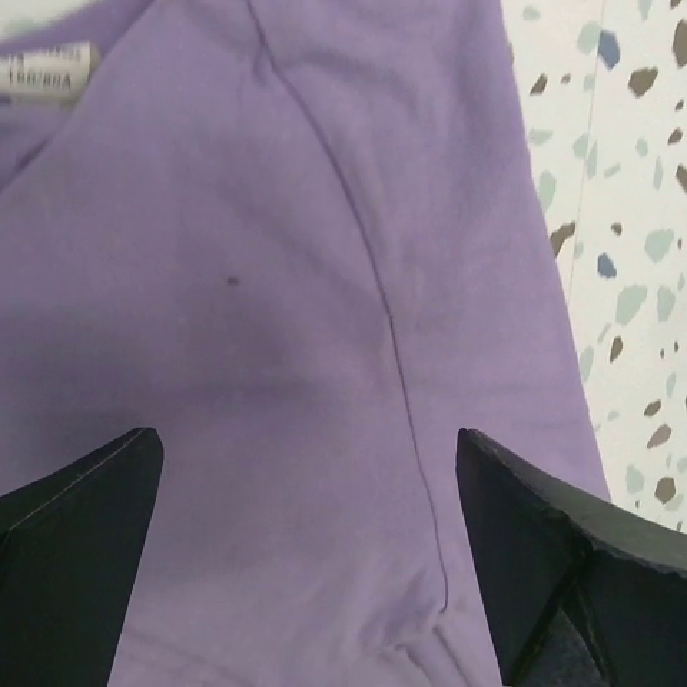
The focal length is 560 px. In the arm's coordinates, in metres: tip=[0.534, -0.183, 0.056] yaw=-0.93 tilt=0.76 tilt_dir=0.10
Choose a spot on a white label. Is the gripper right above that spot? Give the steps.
White label: pixel (52, 75)
Going straight down, the gripper lands at: (251, 395)
Error right in the image ≈ -0.053 m
Error up in the image ≈ 0.093 m
Image right, in the arm's axes = (cos(yaw), sin(yaw)) = (cos(-0.93), sin(-0.93)) = (0.598, -0.802)
Image up, in the arm's axes = (-sin(yaw), cos(yaw)) = (0.802, 0.598)
Move = error right × image right + error up × image up = -0.053 × (0.598, -0.802) + 0.093 × (0.802, 0.598) = (0.043, 0.098) m
New position = tip + move = (0.534, -0.183) + (0.043, 0.098) = (0.577, -0.085) m
Length of the move = √(0.043² + 0.098²) = 0.107 m
Lined up (within 0.02 m)? 0.107 ≥ 0.02, so no
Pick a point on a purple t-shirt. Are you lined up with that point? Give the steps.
Purple t-shirt: pixel (268, 254)
Going straight down, the gripper lands at: (251, 395)
Error right in the image ≈ 0.006 m
Error up in the image ≈ 0.047 m
Image right, in the arm's axes = (cos(yaw), sin(yaw)) = (cos(-0.93), sin(-0.93)) = (0.598, -0.802)
Image up, in the arm's axes = (-sin(yaw), cos(yaw)) = (0.802, 0.598)
Move = error right × image right + error up × image up = 0.006 × (0.598, -0.802) + 0.047 × (0.802, 0.598) = (0.041, 0.023) m
New position = tip + move = (0.534, -0.183) + (0.041, 0.023) = (0.575, -0.160) m
Length of the move = √(0.041² + 0.023²) = 0.047 m
Lined up (within 0.02 m)? 0.047 ≥ 0.02, so no
